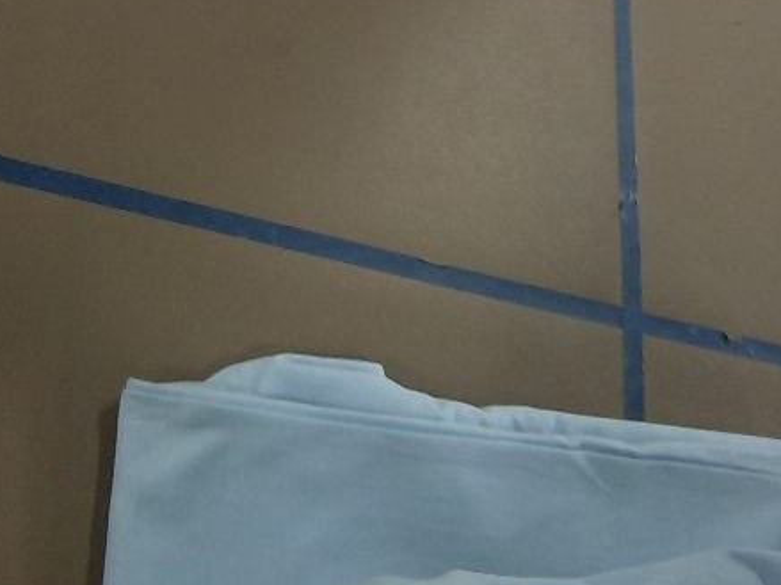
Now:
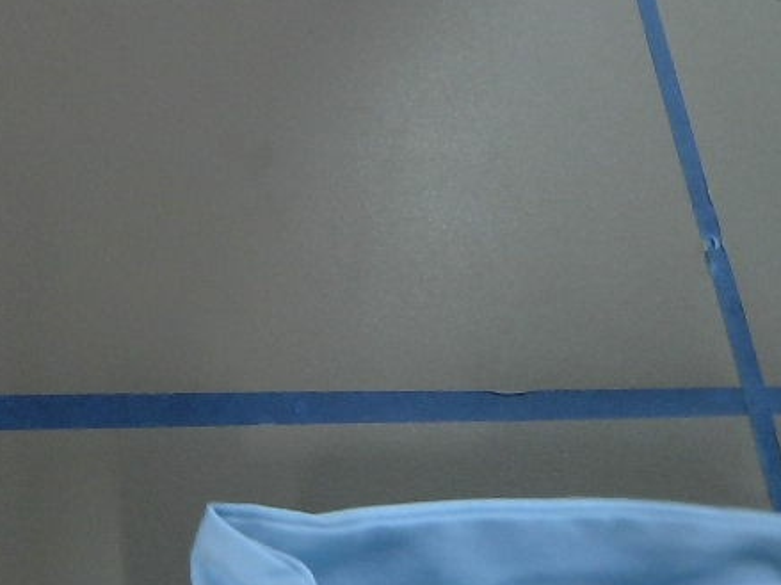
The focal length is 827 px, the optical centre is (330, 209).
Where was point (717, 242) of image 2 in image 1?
[632, 197]
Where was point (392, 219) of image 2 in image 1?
[372, 118]
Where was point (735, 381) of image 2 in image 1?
[618, 302]
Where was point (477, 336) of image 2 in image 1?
[419, 218]
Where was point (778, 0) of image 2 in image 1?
[737, 26]
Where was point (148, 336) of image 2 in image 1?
[167, 156]
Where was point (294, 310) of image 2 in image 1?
[281, 164]
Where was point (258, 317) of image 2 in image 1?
[253, 163]
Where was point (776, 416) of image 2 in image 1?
[646, 336]
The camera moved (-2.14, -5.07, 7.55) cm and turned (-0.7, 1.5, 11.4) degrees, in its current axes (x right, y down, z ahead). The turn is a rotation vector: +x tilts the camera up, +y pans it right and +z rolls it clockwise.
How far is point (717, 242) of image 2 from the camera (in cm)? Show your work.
Same point in image 1: (632, 197)
Lens distortion: small
Corrected for the turn = (632, 197) rotated by (0.7, -1.5, -11.4) degrees = (599, 130)
Shift in x = 599 - 717 = -118 px
Pixels from centre = 599 - 330 = 269 px
Depth = (focal length * move right - pixels from centre * move ahead) / shift = (827 * (-2.14) - 269 * 7.55) / (-118) = (-1769.78 - 2030.95) / (-118) = -3800.73 / (-118) = 32.2 cm
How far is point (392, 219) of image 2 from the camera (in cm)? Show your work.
Same point in image 1: (372, 118)
Lens distortion: small
Corrected for the turn = (372, 118) rotated by (0.7, -1.5, -11.4) degrees = (331, 104)
Shift in y = 104 - 219 = -115 px
Pixels from centre = 104 - 209 = -105 px
Depth = (focal length * move down - pixels from centre * move ahead) / shift = (827 * (-5.07) - (-105) * 7.55) / (-115) = (-4192.89 - (-792.75)) / (-115) = -3400.14 / (-115) = 29.6 cm
